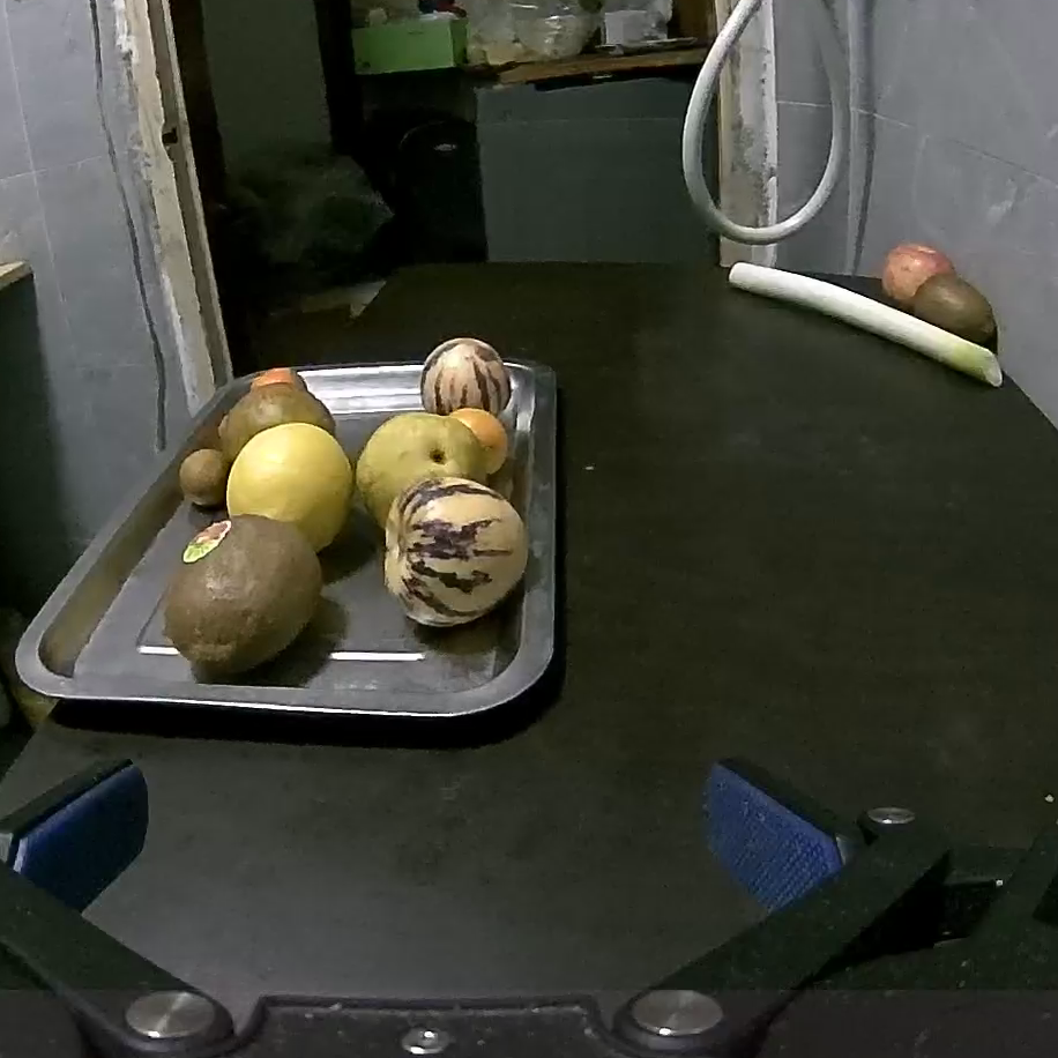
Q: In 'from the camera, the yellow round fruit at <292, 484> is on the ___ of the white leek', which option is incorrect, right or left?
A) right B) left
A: A) right
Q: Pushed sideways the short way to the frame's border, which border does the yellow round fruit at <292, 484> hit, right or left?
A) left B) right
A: A) left
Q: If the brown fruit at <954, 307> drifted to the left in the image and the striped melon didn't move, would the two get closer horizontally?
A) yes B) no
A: A) yes
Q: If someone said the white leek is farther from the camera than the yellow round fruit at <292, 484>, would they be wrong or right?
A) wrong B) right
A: B) right
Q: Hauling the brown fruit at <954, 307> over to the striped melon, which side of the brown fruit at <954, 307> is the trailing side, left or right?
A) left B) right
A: B) right
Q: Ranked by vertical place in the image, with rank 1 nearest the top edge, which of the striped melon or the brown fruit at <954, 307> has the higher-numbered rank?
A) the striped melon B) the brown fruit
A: A) the striped melon
